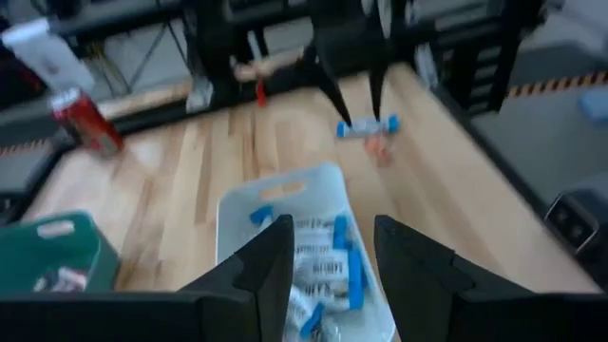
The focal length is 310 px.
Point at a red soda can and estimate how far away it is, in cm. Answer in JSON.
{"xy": [77, 113], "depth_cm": 51.7}
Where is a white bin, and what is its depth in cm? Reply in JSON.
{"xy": [319, 200], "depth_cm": 36.8}
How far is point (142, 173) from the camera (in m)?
0.533
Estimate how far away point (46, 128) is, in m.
2.775
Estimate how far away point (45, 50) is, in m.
2.890
